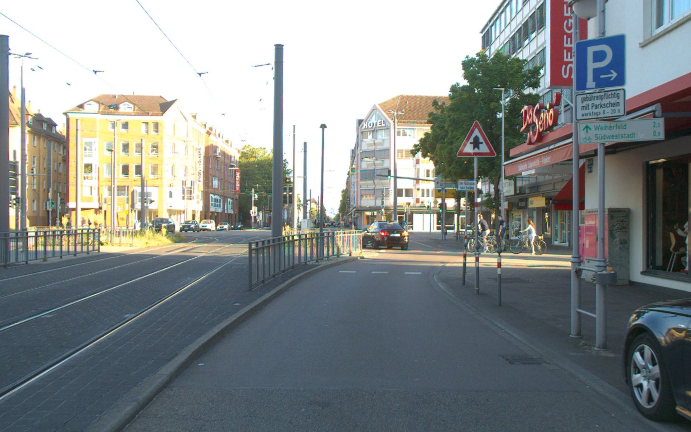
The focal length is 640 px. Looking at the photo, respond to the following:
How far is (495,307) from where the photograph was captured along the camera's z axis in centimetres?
1131

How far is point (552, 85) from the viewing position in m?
16.6

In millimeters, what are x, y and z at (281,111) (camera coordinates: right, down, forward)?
(-1948, -3035, 19451)

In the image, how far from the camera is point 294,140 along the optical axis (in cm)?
3566

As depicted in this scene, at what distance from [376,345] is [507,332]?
2.14 metres

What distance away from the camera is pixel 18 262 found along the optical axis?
18.7m

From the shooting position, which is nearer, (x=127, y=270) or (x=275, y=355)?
(x=275, y=355)

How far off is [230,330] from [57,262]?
14.8m

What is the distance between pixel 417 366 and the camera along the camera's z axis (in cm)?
687

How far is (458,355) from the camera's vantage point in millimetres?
7395

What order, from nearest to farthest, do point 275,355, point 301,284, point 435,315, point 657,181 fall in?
point 275,355
point 435,315
point 301,284
point 657,181

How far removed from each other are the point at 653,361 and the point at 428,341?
11.8 feet

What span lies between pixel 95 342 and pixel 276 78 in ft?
42.3

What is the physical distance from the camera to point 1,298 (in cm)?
1205

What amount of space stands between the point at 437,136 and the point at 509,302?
33343 mm

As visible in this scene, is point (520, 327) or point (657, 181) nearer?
point (520, 327)

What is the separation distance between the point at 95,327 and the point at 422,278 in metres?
10.6

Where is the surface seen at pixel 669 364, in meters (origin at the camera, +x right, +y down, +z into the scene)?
(2.46, 1.07, 4.79)

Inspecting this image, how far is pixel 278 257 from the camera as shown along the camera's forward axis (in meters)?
16.2

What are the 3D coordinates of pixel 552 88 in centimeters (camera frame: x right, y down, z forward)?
(549, -322, 1677)

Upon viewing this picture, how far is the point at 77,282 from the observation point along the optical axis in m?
14.9

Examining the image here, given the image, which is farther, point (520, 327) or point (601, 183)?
point (601, 183)

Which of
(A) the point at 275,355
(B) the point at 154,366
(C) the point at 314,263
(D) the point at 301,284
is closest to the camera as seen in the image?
(B) the point at 154,366
